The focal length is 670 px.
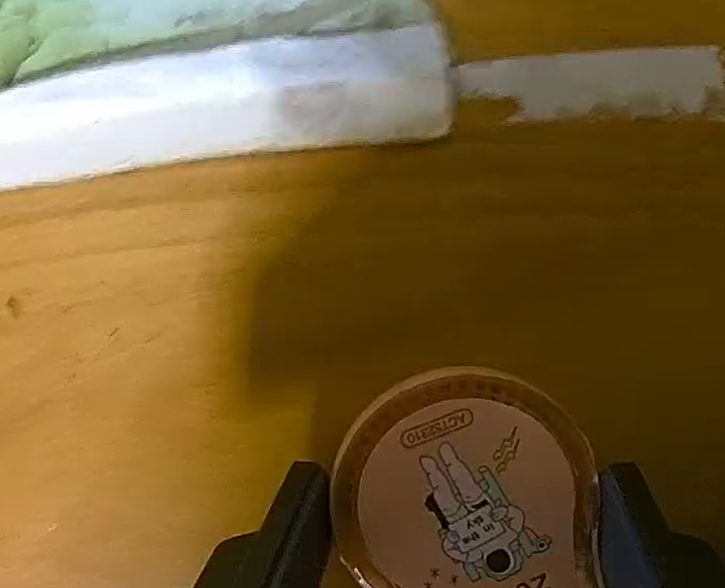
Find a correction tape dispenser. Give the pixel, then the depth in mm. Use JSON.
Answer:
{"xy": [475, 539], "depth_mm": 103}

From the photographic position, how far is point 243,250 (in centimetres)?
12.9

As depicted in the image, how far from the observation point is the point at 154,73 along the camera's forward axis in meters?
0.129

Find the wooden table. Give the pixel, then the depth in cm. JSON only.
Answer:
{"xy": [25, 453], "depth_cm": 12.9}

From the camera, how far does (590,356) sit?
124mm

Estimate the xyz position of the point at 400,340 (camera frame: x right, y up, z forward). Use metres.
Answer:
(0.007, -0.009, 0.126)

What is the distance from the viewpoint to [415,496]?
4.15 inches

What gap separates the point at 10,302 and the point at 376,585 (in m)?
0.096

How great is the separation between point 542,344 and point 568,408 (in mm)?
14

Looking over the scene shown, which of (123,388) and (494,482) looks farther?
(123,388)

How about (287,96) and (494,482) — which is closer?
(494,482)

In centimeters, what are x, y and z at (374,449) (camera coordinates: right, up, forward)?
(0.2, -2.6, 10.8)

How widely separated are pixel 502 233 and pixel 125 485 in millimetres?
92

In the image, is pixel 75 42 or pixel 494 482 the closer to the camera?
pixel 494 482

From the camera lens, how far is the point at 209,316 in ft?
0.421

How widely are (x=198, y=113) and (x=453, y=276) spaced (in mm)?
61

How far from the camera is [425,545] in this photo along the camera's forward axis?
0.342 ft

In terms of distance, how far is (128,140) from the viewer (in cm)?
13.0

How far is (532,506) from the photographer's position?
4.05 inches
